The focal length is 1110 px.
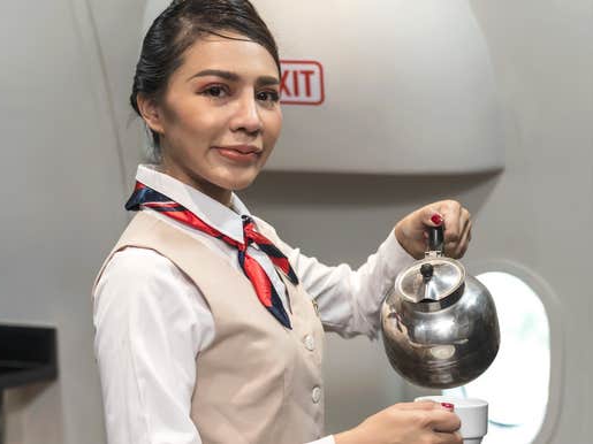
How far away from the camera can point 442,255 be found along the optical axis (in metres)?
1.23

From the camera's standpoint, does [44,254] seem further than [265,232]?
Yes

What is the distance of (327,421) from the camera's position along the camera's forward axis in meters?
1.92

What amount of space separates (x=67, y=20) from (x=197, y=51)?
0.84 meters

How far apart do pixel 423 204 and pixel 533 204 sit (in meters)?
0.18

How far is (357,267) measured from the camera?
187cm

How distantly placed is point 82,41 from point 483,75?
71cm

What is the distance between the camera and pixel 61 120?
204 centimetres

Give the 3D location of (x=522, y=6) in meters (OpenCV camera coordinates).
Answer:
(0.34, -0.33, 1.69)

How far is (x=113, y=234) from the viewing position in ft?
6.85

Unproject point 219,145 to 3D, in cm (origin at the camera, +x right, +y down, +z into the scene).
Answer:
(-8, -8, 117)

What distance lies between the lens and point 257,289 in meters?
1.21

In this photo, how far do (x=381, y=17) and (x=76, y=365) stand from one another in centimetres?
97

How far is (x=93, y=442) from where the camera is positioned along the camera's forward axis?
218cm

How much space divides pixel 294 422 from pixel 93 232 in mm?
985

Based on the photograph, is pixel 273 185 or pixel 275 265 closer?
pixel 275 265

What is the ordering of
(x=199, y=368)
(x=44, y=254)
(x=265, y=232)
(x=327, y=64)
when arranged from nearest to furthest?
1. (x=199, y=368)
2. (x=265, y=232)
3. (x=327, y=64)
4. (x=44, y=254)

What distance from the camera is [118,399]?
1079mm

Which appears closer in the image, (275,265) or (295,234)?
(275,265)

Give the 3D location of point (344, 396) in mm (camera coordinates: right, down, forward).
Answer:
(83, 298, 1907)

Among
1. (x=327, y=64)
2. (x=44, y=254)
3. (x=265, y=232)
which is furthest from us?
(x=44, y=254)

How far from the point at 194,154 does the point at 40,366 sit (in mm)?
1130

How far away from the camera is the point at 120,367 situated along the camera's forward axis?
108 cm
